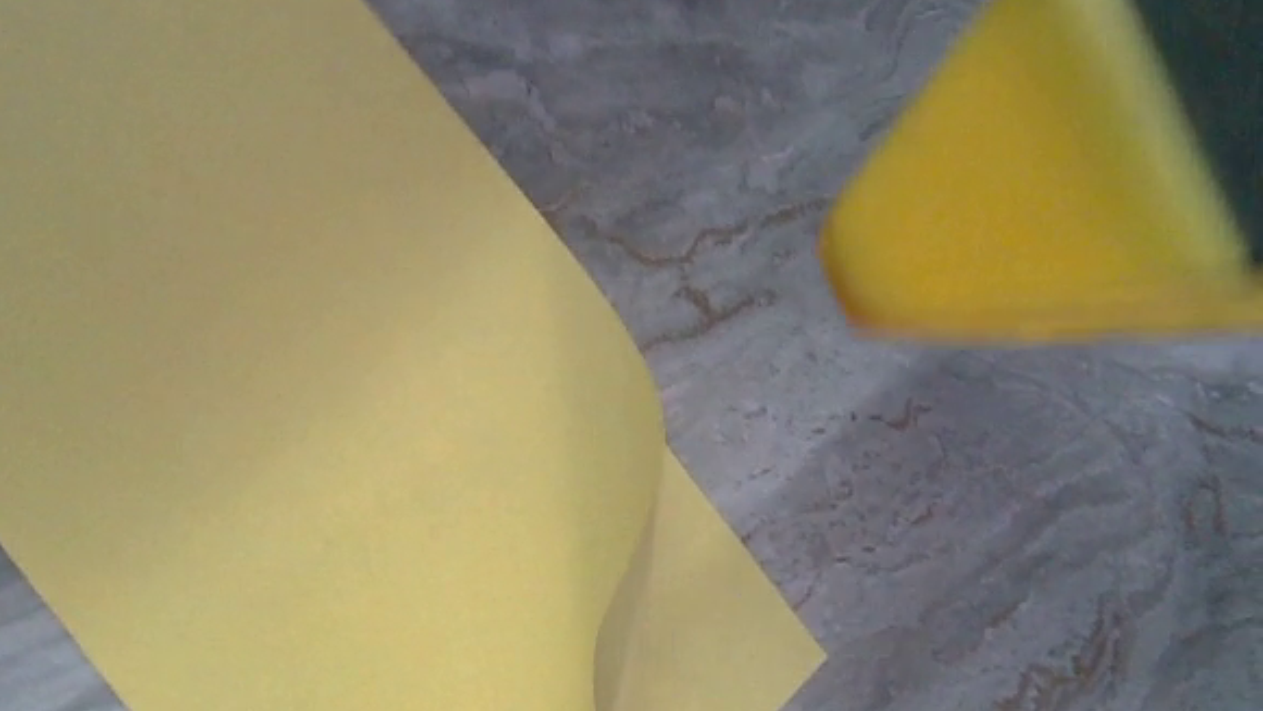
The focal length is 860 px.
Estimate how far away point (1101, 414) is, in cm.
20.4
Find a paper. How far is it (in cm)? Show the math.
Pixel: (259, 368)
Edges: (22, 568), (512, 182)
Size in pixels = sqrt((512 - 22)^2 + (568 - 182)^2) = 624 px
True size ≈ 10.7 cm
Depth = focal length * true size / size in pixels = 860 * 10.7 / 624 = 14.7 cm
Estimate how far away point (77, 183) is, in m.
0.142
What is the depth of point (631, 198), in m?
0.175
